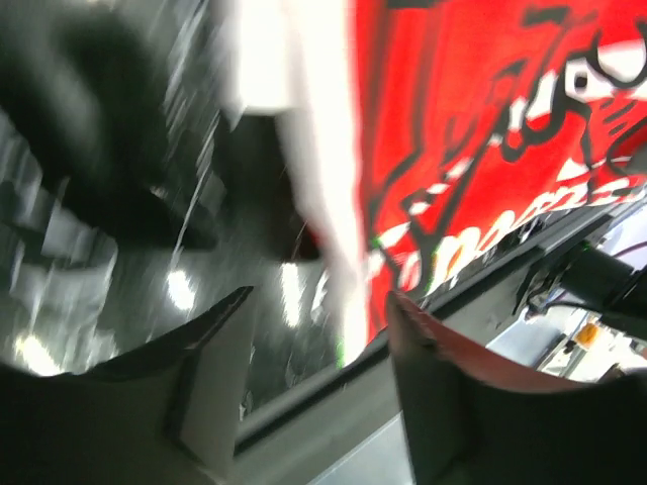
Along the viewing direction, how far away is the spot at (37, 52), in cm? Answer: Roughly 9.2 cm from the viewpoint.
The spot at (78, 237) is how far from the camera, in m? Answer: The spot at (78, 237) sits about 0.120 m away.
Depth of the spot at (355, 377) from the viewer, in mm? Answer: Its depth is about 300 mm.
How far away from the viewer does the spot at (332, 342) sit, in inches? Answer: It's roughly 9.9 in from the lens.
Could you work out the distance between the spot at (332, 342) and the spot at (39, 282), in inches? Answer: approx 6.6 in
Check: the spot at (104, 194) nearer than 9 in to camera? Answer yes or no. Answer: yes
